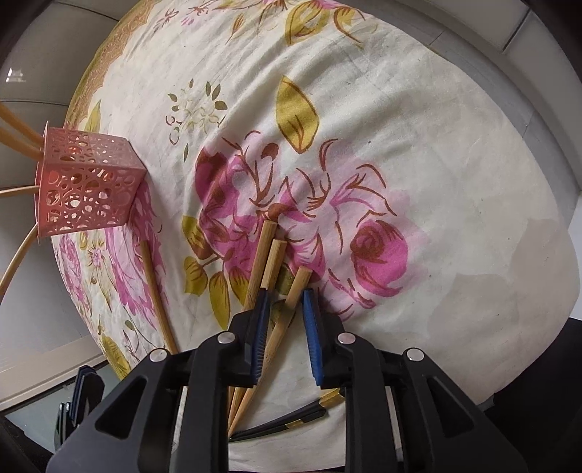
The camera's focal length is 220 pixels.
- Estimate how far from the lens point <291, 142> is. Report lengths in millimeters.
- 116 millimeters
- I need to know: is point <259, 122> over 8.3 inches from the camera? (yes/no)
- no
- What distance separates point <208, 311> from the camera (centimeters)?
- 16 centimeters
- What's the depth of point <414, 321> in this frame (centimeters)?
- 10 centimeters
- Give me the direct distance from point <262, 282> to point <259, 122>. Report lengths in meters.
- 0.10 meters
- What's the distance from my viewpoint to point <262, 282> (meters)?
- 0.13 meters
